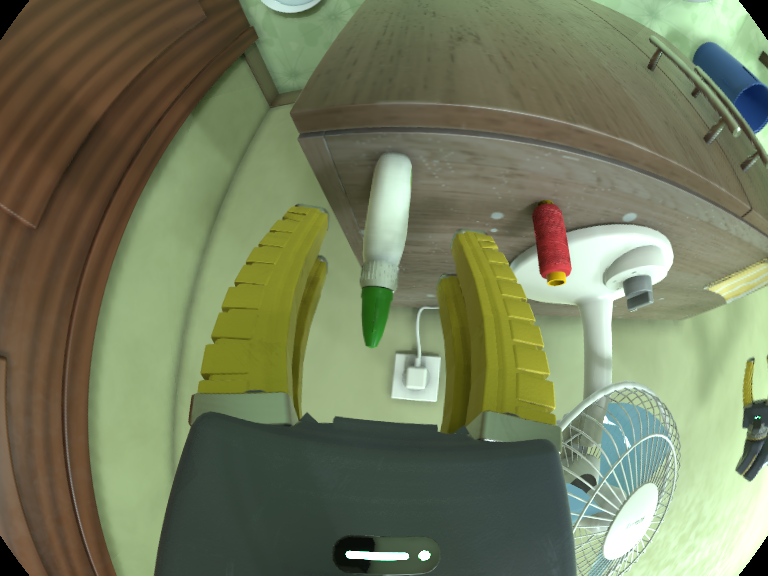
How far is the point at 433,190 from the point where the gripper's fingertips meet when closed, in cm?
7.3

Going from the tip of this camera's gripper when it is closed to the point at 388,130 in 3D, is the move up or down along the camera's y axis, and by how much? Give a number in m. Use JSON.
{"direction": "up", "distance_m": 0.072}

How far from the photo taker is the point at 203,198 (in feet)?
1.98

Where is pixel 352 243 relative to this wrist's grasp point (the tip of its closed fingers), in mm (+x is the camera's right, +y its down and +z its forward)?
(-34, -29, 136)

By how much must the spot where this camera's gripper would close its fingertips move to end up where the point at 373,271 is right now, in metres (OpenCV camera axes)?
(-0.007, 0.008, -0.002)

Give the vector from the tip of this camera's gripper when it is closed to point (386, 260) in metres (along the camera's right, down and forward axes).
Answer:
(0.000, 0.002, 0.002)

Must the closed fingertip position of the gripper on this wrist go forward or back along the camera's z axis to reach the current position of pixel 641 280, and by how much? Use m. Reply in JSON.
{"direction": "forward", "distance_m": 0.025}

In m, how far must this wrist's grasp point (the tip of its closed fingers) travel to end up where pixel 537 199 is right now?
0.12

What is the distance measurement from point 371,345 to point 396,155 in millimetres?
108

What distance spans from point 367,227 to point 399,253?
0.02 m

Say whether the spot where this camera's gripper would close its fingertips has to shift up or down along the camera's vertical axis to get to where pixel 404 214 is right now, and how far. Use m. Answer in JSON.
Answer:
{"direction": "up", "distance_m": 0.022}

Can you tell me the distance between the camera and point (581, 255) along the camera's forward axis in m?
0.20

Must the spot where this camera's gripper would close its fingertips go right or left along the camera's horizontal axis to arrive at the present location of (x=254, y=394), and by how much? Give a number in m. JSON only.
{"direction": "left", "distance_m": 0.031}

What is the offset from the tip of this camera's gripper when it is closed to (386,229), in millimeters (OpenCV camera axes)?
(0, -12, -9)

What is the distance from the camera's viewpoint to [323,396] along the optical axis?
492 mm

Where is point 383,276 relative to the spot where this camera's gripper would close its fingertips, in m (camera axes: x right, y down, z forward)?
(-0.002, 0.011, -0.003)

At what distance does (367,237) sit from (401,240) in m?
0.02

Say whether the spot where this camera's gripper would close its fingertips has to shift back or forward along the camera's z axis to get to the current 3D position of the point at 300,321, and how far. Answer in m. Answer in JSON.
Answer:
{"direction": "back", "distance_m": 0.031}

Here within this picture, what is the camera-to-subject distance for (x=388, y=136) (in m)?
0.14

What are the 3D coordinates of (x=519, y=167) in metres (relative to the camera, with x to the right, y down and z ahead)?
(0.085, -0.075, 0.147)
